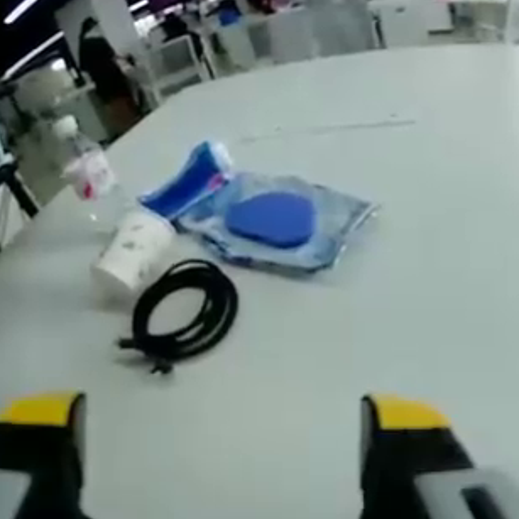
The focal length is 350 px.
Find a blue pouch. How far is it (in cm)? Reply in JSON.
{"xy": [338, 212], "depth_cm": 33.8}
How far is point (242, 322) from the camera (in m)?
0.289
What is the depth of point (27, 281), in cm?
48.5
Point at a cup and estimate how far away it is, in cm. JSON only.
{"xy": [124, 267], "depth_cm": 33.7}
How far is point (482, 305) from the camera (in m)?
0.208
